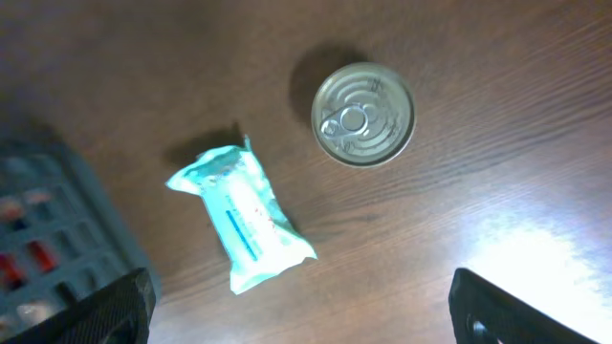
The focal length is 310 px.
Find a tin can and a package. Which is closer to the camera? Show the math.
Tin can: at (361, 104), depth ~ 22.7 cm
Package: at (224, 177), depth ~ 25.0 cm
Depths: 22.7 < 25.0
Closer to the camera: tin can
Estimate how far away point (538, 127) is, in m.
0.24
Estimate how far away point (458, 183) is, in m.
0.26
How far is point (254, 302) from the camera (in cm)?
31.3
